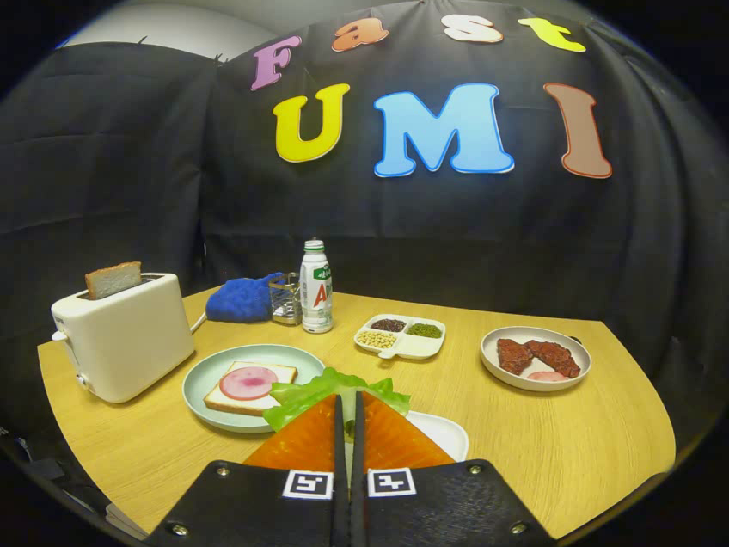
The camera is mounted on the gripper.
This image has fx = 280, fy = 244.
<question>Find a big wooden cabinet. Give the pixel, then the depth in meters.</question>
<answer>Not found</answer>
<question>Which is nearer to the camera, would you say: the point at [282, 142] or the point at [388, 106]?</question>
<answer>The point at [388, 106]</answer>
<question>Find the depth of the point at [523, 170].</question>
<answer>0.549 metres</answer>
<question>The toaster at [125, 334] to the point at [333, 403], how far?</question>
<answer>0.338 metres</answer>
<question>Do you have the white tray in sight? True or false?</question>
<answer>True</answer>
